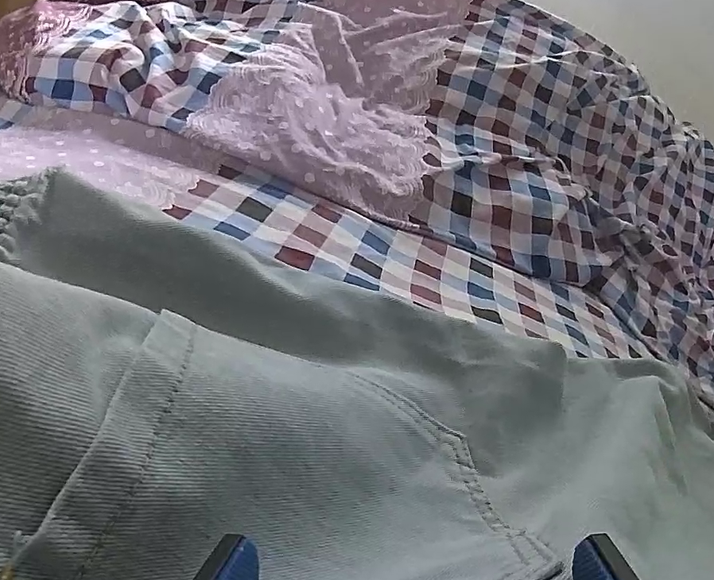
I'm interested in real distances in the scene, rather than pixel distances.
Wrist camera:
The vector from the spot at pixel (673,249) to the spot at pixel (660,303) has a length of fourteen centimetres.
In camera coordinates, the spot at pixel (542,267) has a depth of fifty-two centimetres.
Between the spot at pixel (312,209) and the spot at pixel (673,249), the more distant from the lens is the spot at pixel (673,249).
